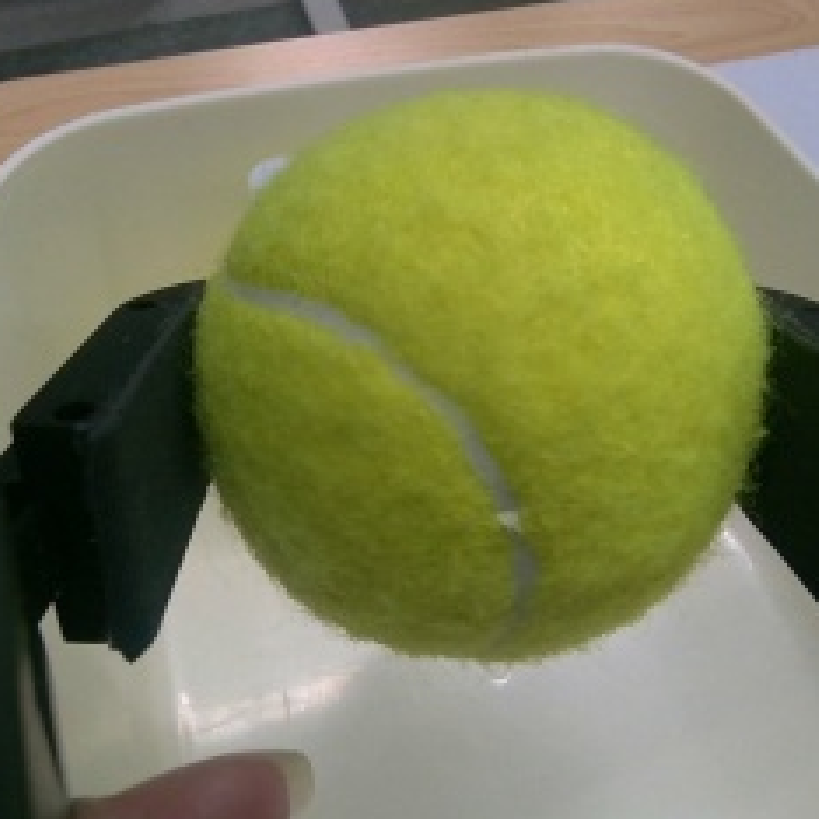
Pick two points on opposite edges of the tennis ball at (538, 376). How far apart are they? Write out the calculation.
Real size ≈ 6.6 cm
Endpoints: (197, 376), (761, 376)
Apparent size = 761 − 197 = 564 px
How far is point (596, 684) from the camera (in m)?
0.210
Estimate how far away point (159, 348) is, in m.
0.089
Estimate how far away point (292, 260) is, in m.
0.082
